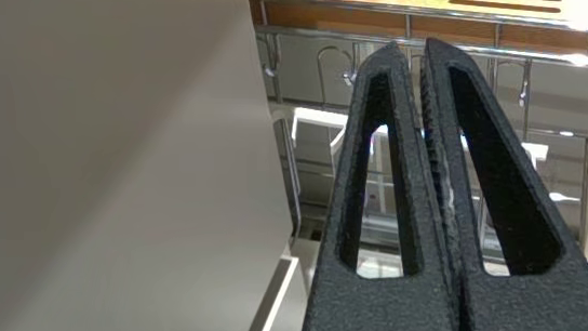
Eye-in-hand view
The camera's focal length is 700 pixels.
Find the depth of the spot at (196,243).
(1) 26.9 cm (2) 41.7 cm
2

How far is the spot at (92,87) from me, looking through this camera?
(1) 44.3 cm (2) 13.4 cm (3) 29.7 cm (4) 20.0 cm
3

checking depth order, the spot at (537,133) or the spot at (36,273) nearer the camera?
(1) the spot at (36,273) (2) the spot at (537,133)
1

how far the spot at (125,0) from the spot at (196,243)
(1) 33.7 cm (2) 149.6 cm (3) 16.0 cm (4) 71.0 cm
3

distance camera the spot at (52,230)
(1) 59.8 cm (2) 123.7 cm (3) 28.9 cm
3

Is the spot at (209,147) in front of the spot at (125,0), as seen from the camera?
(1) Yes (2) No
2

